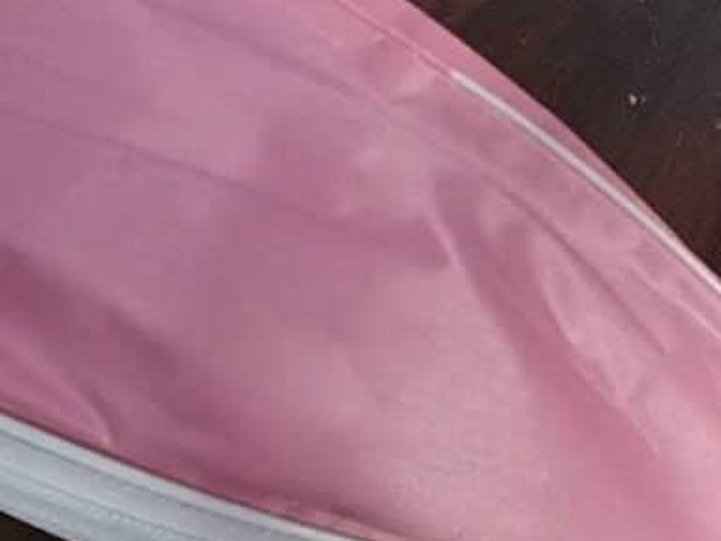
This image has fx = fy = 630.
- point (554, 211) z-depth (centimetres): 13.4
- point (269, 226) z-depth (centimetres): 10.9
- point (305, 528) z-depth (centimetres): 9.6
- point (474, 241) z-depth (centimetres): 12.3
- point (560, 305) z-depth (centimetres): 12.7
